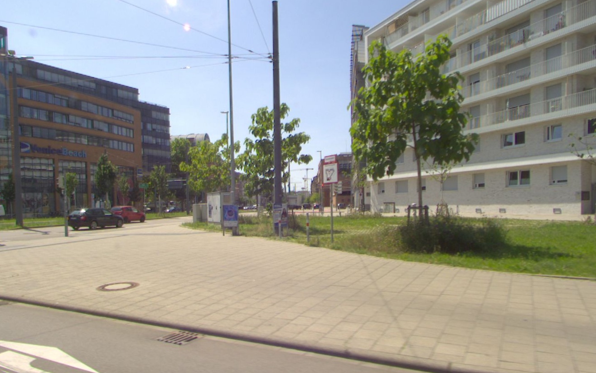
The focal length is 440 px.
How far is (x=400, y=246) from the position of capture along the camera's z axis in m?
11.9

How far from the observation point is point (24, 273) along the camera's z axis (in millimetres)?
9507

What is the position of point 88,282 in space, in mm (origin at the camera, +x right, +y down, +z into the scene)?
(-4189, 1831, 8409)

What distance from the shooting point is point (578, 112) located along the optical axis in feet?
108

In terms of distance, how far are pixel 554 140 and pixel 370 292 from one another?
110ft

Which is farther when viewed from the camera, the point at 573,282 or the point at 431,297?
the point at 573,282

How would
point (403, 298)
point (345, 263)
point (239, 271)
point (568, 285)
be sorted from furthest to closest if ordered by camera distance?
point (345, 263) → point (239, 271) → point (568, 285) → point (403, 298)

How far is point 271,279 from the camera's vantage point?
8.44 m

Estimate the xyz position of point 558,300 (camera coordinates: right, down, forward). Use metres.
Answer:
(3.71, 1.59, 6.69)

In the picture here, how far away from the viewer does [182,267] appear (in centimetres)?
999

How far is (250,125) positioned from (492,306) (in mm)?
16099

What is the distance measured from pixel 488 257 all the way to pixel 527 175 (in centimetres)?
3397

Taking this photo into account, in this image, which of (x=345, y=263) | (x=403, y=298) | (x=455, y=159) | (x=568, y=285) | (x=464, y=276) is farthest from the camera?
(x=455, y=159)

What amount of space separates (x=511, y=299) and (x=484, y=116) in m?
37.2

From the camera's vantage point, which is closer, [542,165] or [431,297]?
[431,297]

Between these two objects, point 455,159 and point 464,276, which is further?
point 455,159

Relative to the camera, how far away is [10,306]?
22.0 feet

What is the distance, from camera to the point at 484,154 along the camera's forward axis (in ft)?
134

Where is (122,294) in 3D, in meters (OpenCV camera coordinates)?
(-3.03, 1.78, 7.29)

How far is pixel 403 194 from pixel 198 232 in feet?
113

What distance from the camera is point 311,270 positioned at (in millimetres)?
9266

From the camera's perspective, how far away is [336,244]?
1333 centimetres

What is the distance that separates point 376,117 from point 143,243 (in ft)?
30.6
